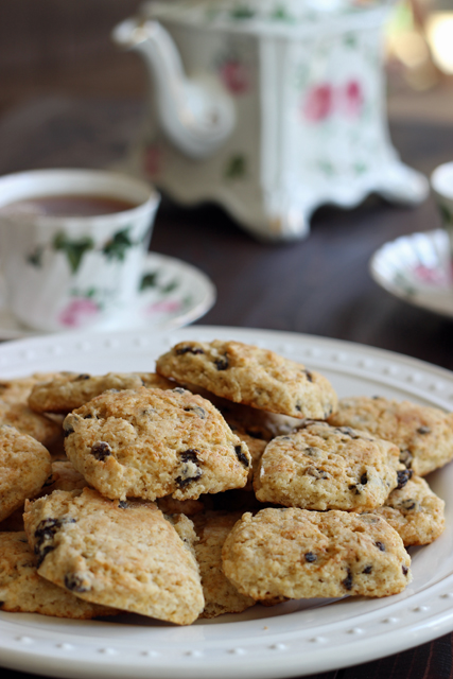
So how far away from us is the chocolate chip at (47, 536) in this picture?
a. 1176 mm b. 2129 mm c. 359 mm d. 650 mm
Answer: c.
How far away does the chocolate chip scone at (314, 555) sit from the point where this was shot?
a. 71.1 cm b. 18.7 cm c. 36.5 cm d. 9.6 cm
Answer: c.
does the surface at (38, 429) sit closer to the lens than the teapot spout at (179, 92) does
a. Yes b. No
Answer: a.
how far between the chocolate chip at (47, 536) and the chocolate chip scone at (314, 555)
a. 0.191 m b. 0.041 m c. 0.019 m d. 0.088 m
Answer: d.
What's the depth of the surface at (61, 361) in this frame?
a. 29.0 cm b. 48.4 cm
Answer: b.
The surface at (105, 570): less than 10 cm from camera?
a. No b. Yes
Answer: a.
